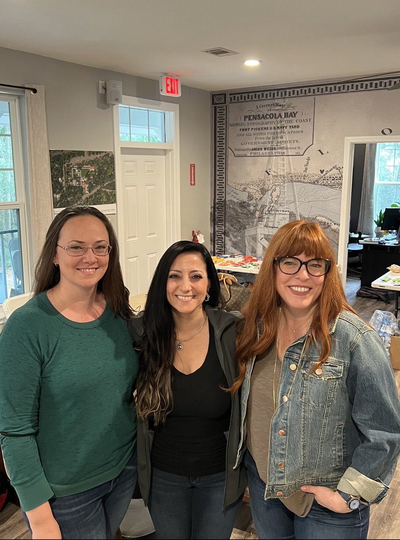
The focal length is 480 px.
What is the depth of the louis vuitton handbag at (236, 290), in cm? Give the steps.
Opposite edges: (231, 274), (231, 311)
Physical size ≈ 20.0 cm
Size in pixels = 311 − 274 = 37 px
Distance from the camera = focal length × physical size ÷ size in pixels = 480 × 20.0 ÷ 37 = 259.5 cm
